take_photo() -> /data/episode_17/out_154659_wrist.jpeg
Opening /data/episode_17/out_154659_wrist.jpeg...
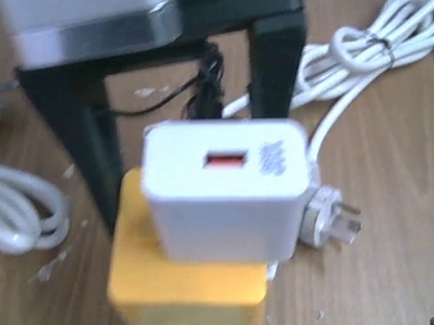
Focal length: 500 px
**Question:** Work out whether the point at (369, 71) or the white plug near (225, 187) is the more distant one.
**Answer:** The point at (369, 71).

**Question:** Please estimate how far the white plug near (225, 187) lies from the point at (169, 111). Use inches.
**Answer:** 8.1 inches.

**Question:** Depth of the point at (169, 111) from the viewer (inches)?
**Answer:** 13.5 inches.

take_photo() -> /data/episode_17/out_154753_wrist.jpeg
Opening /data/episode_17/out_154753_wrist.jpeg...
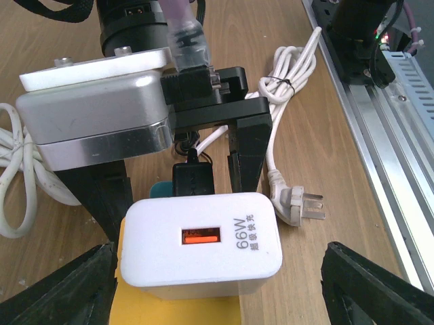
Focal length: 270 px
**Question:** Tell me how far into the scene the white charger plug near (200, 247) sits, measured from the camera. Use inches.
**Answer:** 3.2 inches.

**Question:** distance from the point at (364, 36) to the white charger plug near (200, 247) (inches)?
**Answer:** 15.8 inches.

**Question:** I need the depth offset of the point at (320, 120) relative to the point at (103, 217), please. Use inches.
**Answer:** 6.0 inches.

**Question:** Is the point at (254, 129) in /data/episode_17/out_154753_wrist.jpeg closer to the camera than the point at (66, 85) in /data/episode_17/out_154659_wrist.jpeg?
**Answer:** Yep.

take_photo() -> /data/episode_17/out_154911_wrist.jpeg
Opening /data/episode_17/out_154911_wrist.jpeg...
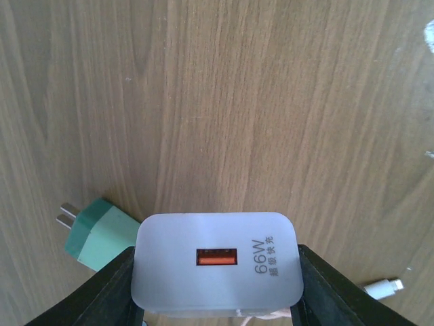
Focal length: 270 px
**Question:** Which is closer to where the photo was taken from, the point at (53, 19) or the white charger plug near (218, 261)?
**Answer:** The white charger plug near (218, 261).

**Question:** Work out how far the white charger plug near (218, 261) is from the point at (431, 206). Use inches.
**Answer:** 5.0 inches.

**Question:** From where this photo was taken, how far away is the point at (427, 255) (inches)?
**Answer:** 5.9 inches.

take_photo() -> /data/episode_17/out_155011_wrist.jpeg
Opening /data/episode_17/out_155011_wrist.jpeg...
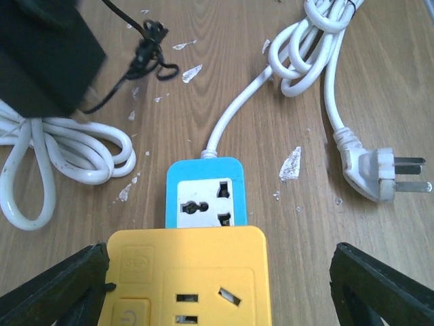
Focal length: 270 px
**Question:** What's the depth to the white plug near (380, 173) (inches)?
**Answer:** 6.1 inches.

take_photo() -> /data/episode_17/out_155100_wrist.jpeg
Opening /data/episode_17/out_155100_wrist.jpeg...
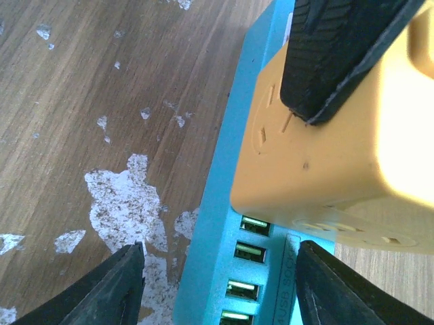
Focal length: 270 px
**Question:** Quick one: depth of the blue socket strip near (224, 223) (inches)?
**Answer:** 3.5 inches.

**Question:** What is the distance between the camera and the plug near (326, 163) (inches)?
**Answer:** 2.0 inches.

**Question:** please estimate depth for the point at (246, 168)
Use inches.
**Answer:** 3.3 inches.

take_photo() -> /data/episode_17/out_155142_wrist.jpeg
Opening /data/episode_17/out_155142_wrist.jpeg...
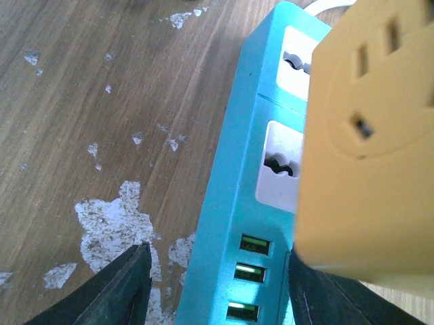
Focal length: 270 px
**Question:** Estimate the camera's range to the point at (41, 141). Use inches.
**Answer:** 3.9 inches.

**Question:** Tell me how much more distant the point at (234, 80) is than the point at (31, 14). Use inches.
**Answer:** 1.2 inches.

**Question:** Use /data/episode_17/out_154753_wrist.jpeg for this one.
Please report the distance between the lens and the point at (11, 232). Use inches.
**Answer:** 7.2 inches.

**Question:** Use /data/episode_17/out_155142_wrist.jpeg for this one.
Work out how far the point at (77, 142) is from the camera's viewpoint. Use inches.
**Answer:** 4.1 inches.

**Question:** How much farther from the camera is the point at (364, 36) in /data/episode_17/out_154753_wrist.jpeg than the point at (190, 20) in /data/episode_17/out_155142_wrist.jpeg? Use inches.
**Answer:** 8.8 inches.

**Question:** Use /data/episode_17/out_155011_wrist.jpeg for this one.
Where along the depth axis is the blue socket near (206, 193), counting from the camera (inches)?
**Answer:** 6.3 inches.

